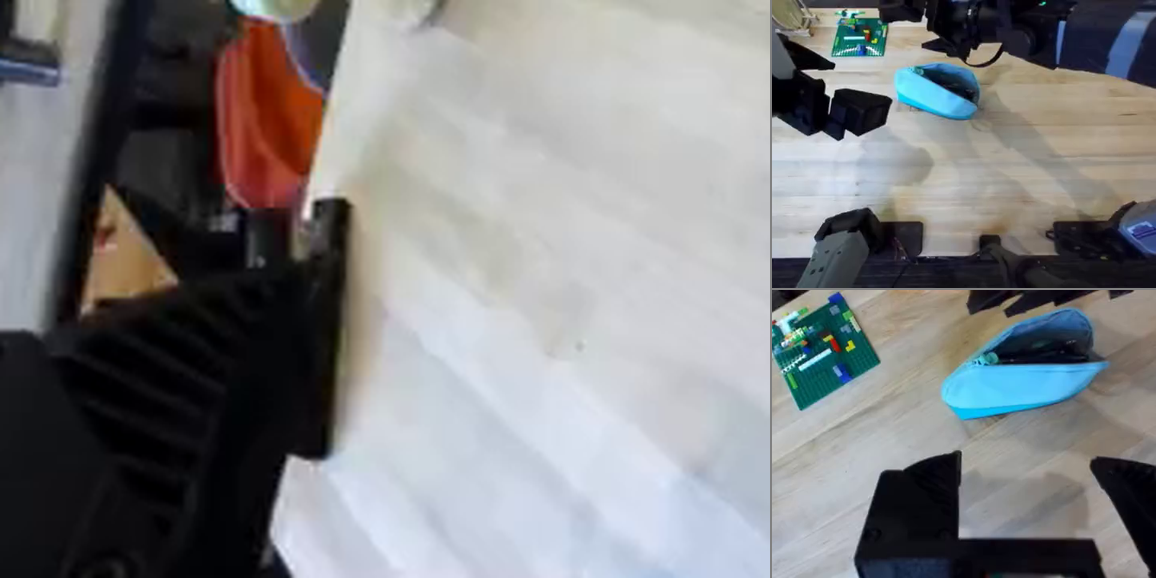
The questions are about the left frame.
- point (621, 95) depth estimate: 523 millimeters
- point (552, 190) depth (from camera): 572 millimeters
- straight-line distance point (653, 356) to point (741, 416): 60 millimeters
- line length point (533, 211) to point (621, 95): 89 millimeters
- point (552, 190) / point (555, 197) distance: 5 millimeters
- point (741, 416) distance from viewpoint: 441 millimeters
